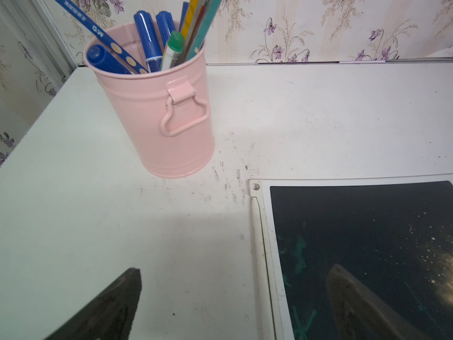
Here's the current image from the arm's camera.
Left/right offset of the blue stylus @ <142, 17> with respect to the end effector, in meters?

Left 0.079 m

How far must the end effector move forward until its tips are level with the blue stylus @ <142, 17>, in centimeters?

Approximately 13.7 cm

